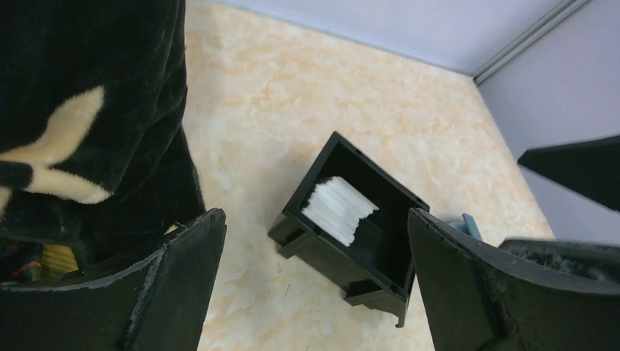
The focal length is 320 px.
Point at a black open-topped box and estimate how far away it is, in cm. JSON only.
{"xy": [368, 267], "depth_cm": 28.3}
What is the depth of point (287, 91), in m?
0.45
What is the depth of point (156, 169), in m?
0.30
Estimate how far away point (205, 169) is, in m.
0.34
